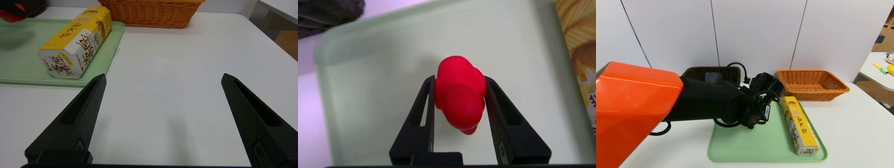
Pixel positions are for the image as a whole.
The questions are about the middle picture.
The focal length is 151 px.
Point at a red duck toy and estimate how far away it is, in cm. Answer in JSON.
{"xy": [460, 93], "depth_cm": 10.8}
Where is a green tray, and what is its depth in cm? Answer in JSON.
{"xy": [368, 93], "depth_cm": 18.5}
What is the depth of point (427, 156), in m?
0.069
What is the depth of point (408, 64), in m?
0.186
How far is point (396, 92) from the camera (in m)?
0.184
